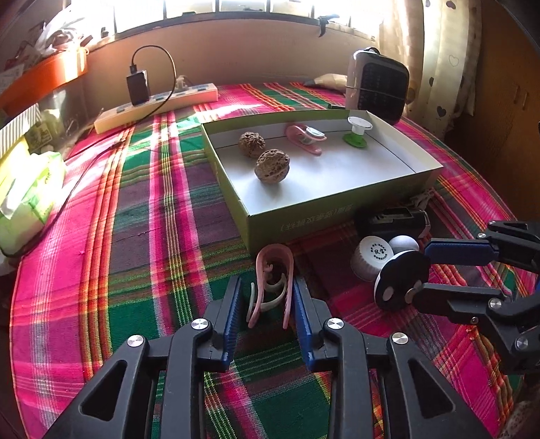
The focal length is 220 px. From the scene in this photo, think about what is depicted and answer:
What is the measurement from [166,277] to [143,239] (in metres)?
0.041

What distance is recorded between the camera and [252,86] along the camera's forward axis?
0.457 metres

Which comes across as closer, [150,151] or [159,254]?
[159,254]

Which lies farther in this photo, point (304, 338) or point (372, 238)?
point (372, 238)

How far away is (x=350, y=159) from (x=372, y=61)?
198 millimetres

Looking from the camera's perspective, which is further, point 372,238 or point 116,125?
point 116,125

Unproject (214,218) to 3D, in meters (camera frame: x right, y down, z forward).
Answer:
(-0.043, -0.001, 0.162)

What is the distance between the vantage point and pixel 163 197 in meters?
0.174

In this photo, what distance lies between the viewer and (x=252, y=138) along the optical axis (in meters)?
0.201

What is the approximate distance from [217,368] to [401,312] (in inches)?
4.72

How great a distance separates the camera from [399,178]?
0.155 metres

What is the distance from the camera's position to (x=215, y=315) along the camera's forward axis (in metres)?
0.084

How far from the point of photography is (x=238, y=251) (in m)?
0.143

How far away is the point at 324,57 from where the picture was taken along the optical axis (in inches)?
20.37

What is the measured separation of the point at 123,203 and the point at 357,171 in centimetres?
24.0

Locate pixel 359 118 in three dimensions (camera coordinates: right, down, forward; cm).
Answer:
(12.0, -13.5, 24.9)

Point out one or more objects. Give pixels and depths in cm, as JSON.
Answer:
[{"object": "plaid cloth", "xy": [143, 234], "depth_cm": 14.8}, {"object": "green box", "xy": [301, 213], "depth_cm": 13.1}]

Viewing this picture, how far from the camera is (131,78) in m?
0.274
